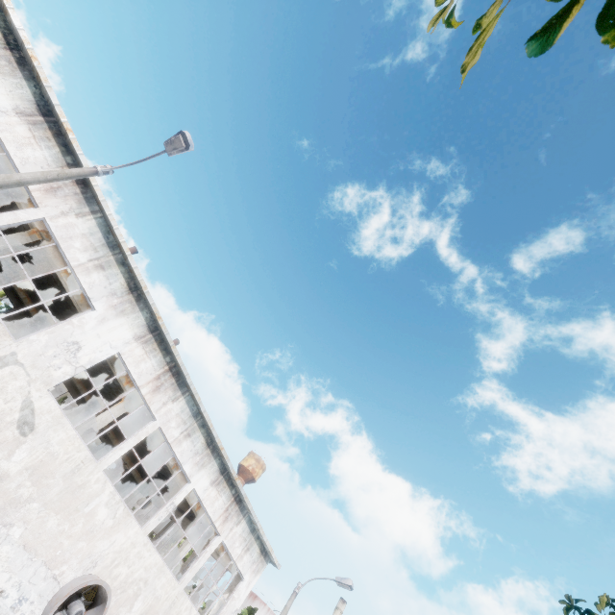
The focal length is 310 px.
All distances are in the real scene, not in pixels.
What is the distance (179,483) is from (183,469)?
3887 mm

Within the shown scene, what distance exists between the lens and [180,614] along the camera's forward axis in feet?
50.1

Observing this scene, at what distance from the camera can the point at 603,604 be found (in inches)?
153

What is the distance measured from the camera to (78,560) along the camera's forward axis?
1202cm

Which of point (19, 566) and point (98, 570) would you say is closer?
point (19, 566)

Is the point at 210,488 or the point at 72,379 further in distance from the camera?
the point at 72,379

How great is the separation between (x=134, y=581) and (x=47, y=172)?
54.6 feet

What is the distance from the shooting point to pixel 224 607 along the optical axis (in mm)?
17469

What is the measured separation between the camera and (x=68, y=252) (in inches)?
463

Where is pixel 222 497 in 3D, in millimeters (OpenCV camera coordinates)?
(-4749, 10598, 17172)

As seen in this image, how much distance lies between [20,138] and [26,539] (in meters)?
14.1

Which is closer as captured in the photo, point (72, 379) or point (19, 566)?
point (19, 566)

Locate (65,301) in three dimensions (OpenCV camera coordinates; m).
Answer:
(-17.52, -0.45, 22.30)

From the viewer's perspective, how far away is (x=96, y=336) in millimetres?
12477

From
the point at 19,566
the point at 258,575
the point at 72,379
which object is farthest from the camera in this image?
the point at 72,379

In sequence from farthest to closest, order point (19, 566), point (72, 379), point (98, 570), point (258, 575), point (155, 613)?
point (72, 379) → point (258, 575) → point (155, 613) → point (98, 570) → point (19, 566)

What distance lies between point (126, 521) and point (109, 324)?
8609mm

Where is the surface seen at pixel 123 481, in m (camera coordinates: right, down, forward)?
(-17.94, 17.01, 29.98)

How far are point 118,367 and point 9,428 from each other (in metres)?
5.36

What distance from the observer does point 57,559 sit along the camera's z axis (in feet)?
37.8

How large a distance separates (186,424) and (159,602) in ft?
26.7

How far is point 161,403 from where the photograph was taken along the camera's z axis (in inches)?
572

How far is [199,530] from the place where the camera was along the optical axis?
19.3m
